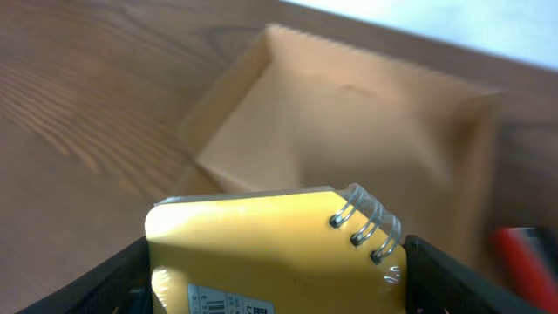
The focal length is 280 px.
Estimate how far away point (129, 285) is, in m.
0.070
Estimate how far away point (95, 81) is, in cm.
42.2
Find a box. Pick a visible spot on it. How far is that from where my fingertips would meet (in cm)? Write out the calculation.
Where the fingertips would meet: pixel (275, 259), depth ~ 9.5 cm
Box: pixel (323, 113), depth ~ 24.7 cm
Forward = object depth - fingertip depth = 24.7 - 9.5 = 15.2 cm
Right of the fingertips ~ 4.1 cm
Down from the fingertips ~ -7.1 cm
Straight-line distance = sqrt(forward**2 + right**2 + down**2) = sqrt(15.2**2 + 4.1**2 + (-7.1)**2) = 17.3 cm
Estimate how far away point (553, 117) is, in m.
0.309
